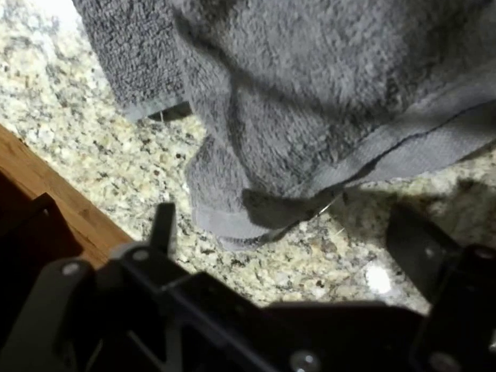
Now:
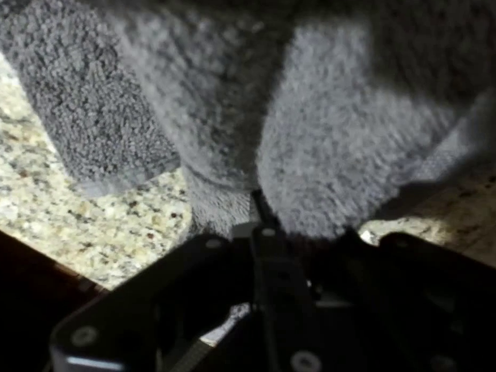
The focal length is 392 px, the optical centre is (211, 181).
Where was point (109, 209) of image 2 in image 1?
[126, 144]
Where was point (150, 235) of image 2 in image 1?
[156, 172]
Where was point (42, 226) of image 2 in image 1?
[70, 153]
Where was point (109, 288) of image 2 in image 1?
[115, 219]
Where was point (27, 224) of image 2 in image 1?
[58, 149]
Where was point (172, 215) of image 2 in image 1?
[177, 156]
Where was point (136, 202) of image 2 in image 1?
[149, 140]
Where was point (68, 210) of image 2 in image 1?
[93, 141]
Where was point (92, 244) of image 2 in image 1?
[107, 175]
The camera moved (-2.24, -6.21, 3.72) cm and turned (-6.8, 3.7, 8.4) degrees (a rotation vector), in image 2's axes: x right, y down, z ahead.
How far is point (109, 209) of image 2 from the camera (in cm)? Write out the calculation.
Same point in image 1: (126, 144)
Lens distortion: small
Corrected for the turn = (126, 144) rotated by (6.8, -3.7, -8.4) degrees = (89, 111)
Disparity in y = 111 − 209 = -98 px
Pixels from centre = 111 − 181 = -70 px
Depth = (focal length × move down − pixels from centre × move ahead) / disparity = (392 × (-6.21) − (-70) × 3.72) / (-98) = (-2434.32 − (-260.4)) / (-98) = -2173.92 / (-98) = 22.2 cm
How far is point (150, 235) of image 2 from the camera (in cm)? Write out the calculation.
Same point in image 1: (156, 172)
Lens distortion: small
Corrected for the turn = (156, 172) rotated by (6.8, -3.7, -8.4) degrees = (125, 135)
Disparity in y = 135 − 235 = -100 px
Pixels from centre = 135 − 181 = -46 px
Depth = (focal length × move down − pixels from centre × move ahead) / disparity = (392 × (-6.21) − (-46) × 3.72) / (-100) = (-2434.32 − (-171.12)) / (-100) = -2263.2 / (-100) = 22.6 cm
